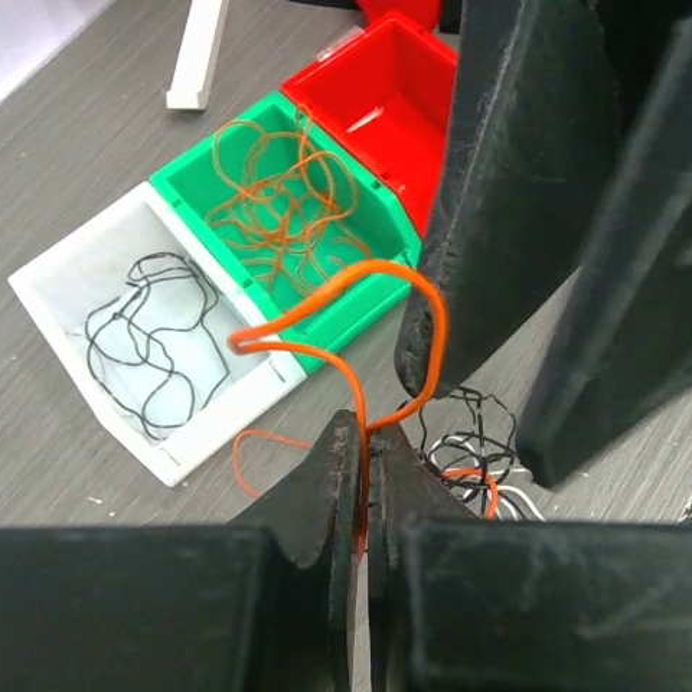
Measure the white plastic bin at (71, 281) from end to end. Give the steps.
True size: about 18.5 cm
Edges: (73, 233), (234, 435)
Size in pixels = sqrt((234 - 73)^2 + (435 - 233)^2) = 258 px
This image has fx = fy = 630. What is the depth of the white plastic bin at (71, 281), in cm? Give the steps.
Depth = focal length * true size / size in pixels = 630 * 18.5 / 258 = 45.2 cm
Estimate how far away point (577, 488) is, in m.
0.42
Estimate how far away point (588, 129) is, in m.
0.12
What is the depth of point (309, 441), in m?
0.45
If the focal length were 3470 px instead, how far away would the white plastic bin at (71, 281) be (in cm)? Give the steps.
Depth = focal length * true size / size in pixels = 3470 * 18.5 / 258 = 248.8 cm
